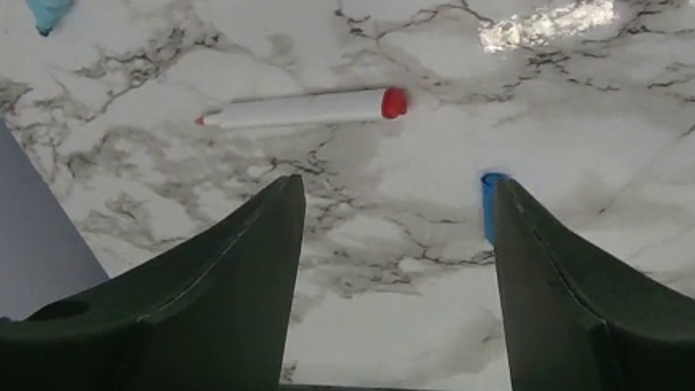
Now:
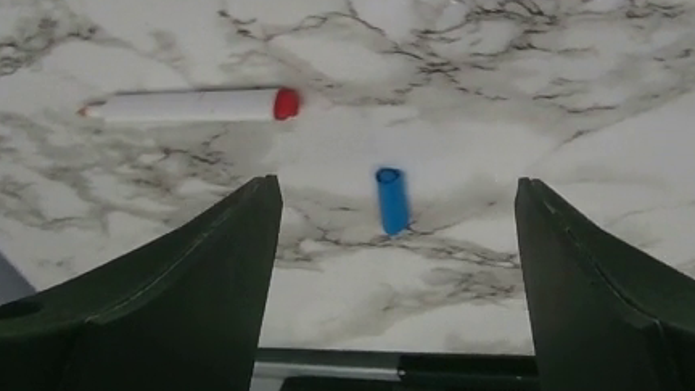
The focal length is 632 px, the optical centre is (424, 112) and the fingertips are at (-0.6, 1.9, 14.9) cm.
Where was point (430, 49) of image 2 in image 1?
[540, 38]
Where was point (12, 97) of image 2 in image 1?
[137, 110]
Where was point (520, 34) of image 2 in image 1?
[633, 16]
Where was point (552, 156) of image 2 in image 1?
[668, 153]
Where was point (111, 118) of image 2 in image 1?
[225, 124]
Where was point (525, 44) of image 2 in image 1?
[638, 27]
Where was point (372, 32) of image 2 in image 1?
[482, 24]
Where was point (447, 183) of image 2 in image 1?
[555, 188]
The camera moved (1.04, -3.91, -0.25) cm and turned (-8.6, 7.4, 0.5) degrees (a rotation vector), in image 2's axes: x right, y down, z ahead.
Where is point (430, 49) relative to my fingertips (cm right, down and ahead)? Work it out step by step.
In image 1: (540, 38)
Lens distortion: small
With the camera's turn undone = (540, 38) rotated by (8.6, -7.4, -0.5) degrees = (458, -60)
Shift in y = -60 - 49 = -109 px
Pixels from centre = -60 - 112 = -172 px
Depth = (focal length * move down - pixels from centre * move ahead) / shift = (632 * (-3.91) - (-172) * (-0.25)) / (-109) = (-2471.12 - 43) / (-109) = -2514.12 / (-109) = 23.1 cm
Right of the camera = (x - centre x) * depth / focal length = (430 - 424) * 23.1 / 632 = 0.2 cm
Down from the camera = (y - centre y) * depth / focal length = (49 - 112) * 23.1 / 632 = -2.3 cm
From the fingertips = (right, down, depth) - fingertips = (0.2, -2.3, 23.1) - (-0.6, 1.9, 14.9) = (0.8, -4.2, 8.2) cm
Between the fingers? no
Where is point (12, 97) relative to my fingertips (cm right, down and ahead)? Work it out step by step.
In image 1: (137, 110)
Lens distortion: small
With the camera's turn undone = (137, 110) rotated by (8.6, -7.4, -0.5) degrees = (27, 14)
Shift in y = 14 - 97 = -83 px
Pixels from centre = 14 - 112 = -98 px
Depth = (focal length * move down - pixels from centre * move ahead) / shift = (632 * (-3.91) - (-98) * (-0.25)) / (-83) = (-2471.12 - 24.5) / (-83) = -2495.62 / (-83) = 30.1 cm
Right of the camera ~ -19.9 cm
Down from the camera ~ -0.7 cm
From the fingertips = (right, down, depth) - fingertips = (-19.9, -0.7, 30.1) - (-0.6, 1.9, 14.9) = (-19.3, -2.6, 15.2) cm
Between the fingers? no
